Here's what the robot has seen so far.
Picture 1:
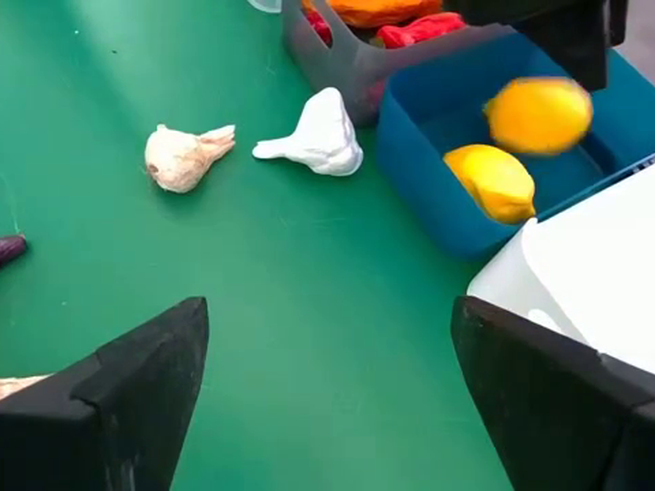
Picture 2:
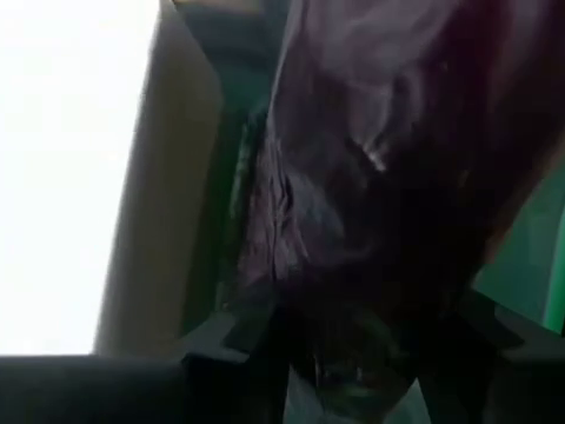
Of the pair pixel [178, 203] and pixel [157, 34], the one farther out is pixel [178, 203].
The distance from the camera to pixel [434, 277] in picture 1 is 313 millimeters.
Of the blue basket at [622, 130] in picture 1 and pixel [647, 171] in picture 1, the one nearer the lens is pixel [647, 171] in picture 1.
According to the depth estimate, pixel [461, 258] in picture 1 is 317 millimeters from the camera.
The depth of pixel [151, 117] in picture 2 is 133 millimeters.
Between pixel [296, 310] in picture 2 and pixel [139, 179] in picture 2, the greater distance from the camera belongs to pixel [139, 179] in picture 2.
